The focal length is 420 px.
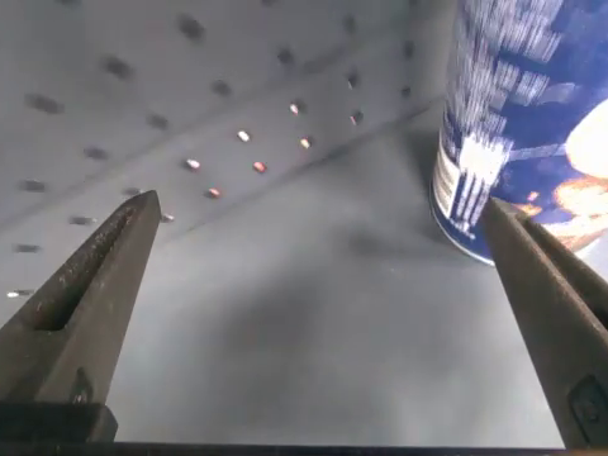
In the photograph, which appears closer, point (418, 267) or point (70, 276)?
point (70, 276)

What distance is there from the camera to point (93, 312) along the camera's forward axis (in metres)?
0.082

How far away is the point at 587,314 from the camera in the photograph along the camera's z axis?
8.3 cm

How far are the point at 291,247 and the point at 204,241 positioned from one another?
40 mm

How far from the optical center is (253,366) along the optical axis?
0.547 ft

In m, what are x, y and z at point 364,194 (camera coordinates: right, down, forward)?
(0.027, -0.015, 0.185)

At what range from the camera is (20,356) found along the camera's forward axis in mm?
69

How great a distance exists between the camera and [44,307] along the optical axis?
7.9 cm

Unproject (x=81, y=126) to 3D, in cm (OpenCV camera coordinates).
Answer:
(-6.9, -3.2, 12.6)

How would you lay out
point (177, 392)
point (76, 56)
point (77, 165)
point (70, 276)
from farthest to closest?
point (177, 392), point (77, 165), point (76, 56), point (70, 276)

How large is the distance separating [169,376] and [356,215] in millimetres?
104

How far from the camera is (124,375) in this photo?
0.171 m

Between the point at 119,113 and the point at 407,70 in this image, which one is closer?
the point at 119,113

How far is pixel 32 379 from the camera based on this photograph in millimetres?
66

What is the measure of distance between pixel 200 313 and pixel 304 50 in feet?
0.367

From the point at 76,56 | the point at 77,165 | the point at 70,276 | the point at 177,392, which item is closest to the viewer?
the point at 70,276

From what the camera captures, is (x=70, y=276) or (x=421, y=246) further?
(x=421, y=246)

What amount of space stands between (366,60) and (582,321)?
11.3cm

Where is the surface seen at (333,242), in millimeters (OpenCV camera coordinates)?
(13, 6, 179)

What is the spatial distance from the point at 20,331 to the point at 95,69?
0.075 metres

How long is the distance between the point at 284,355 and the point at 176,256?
0.065 meters

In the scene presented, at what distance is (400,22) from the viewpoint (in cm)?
14.8

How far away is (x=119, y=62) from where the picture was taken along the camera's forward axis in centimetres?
11.5
